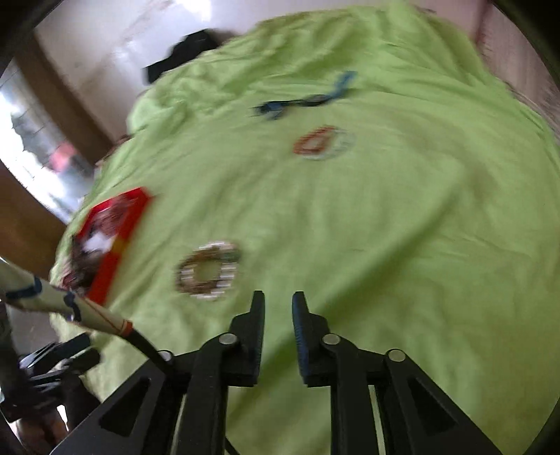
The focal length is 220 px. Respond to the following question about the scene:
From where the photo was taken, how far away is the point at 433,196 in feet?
0.527

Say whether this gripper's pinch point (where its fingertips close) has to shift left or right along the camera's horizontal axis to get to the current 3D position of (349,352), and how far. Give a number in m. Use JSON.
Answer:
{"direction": "right", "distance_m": 0.025}

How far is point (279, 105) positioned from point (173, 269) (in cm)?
34.5

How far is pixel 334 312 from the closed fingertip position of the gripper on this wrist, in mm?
47

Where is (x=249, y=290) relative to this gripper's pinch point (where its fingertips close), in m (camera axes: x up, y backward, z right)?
(-0.007, -0.056, -0.024)

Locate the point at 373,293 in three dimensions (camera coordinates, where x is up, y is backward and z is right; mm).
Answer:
(-38, -144, 72)

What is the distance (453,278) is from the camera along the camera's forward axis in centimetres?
12.1

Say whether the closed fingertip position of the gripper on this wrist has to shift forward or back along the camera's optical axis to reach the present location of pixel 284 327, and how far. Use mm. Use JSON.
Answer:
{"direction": "forward", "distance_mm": 24}

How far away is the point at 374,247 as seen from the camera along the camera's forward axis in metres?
0.164

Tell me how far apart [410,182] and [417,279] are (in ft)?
0.332

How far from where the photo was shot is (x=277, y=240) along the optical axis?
20.6 centimetres

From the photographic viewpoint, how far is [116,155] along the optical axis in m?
0.619

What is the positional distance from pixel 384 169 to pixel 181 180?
1.057ft

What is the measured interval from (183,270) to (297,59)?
496mm

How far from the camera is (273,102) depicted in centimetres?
36.0

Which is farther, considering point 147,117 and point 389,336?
point 147,117

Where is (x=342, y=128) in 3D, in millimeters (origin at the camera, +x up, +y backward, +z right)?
(163, -269, 96)

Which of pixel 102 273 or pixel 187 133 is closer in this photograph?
pixel 102 273

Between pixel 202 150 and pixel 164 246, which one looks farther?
pixel 202 150

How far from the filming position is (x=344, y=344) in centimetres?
7.1

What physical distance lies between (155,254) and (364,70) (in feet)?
1.656

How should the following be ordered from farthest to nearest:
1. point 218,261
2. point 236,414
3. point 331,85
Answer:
1. point 331,85
2. point 218,261
3. point 236,414

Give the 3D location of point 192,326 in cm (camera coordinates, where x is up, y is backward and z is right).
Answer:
(-8.1, -18.1, -7.9)

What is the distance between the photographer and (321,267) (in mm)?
173

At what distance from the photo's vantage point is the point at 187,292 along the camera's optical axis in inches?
8.22

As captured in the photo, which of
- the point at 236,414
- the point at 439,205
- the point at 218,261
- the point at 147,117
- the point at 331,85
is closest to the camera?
the point at 236,414

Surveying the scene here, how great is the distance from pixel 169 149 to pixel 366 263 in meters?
0.534
